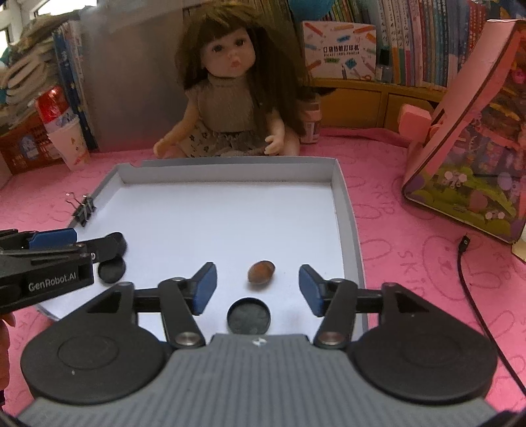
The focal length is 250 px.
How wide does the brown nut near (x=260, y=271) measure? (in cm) Somewhere near 2.3 centimeters.
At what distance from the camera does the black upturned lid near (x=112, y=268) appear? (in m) Around 0.211 meters.
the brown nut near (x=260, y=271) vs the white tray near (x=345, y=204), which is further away The more distant is the white tray.
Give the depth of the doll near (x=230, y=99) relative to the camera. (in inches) Close to 11.8 inches.
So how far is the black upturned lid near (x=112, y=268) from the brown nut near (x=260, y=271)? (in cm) roughly 15.1 centimeters
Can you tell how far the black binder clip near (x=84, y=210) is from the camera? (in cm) It's 24.5 centimeters away.
